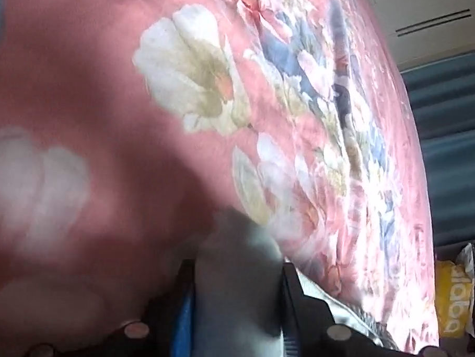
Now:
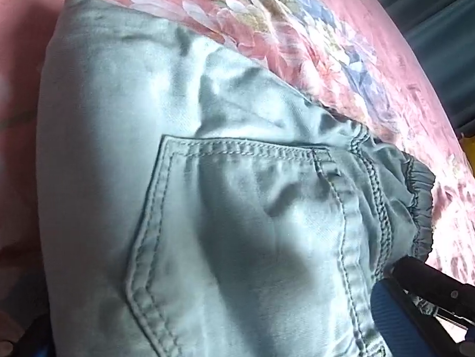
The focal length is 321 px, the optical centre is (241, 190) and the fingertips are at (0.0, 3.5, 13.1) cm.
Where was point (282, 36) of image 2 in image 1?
[352, 198]
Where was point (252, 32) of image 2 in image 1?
[335, 197]
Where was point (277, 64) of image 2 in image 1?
[343, 235]
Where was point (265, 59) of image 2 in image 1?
[337, 233]
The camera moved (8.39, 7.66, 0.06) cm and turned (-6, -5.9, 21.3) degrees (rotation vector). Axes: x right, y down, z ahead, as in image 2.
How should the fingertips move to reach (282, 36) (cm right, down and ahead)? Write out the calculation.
Match in image 1: (352, 198)
Lens distortion: large, but it mostly cancels out here
Without the rotation = (352, 198) rotated by (6, 5.9, -21.3) degrees = (380, 115)
Parallax in x = 380 − 282 = 98 px
Pixels from centre = 380 − 241 = 139 px
Depth = (focal length × move right − pixels from centre × move ahead) ÷ parallax = (321 × 8.39 − 139 × 0.06) ÷ 98 = (2693.19 − 8.34) ÷ 98 = 2684.85 ÷ 98 = 27.4 cm
Right of the camera ≈ 3.8 cm
Down from the camera ≈ -14.3 cm
Offset = (right, down, depth) − fingertips = (3.8, -14.3, 27.4) − (0.0, 3.5, 13.1) = (3.8, -17.8, 14.3) cm
Would closing now pinch that exact spot? no
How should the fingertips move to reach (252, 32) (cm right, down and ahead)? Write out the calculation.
Match in image 1: (335, 197)
Lens distortion: large, but it mostly cancels out here
Without the rotation = (335, 197) rotated by (6, 5.9, -21.3) degrees = (362, 121)
Parallax in x = 362 − 252 = 110 px
Pixels from centre = 362 − 241 = 121 px
Depth = (focal length × move right − pixels from centre × move ahead) ÷ parallax = (321 × 8.39 − 121 × 0.06) ÷ 110 = (2693.19 − 7.26) ÷ 110 = 2685.93 ÷ 110 = 24.4 cm
Right of the camera ≈ 0.9 cm
Down from the camera ≈ -13.1 cm
Offset = (right, down, depth) − fingertips = (0.9, -13.1, 24.4) − (0.0, 3.5, 13.1) = (0.9, -16.6, 11.3) cm
Would closing now pinch that exact spot? no
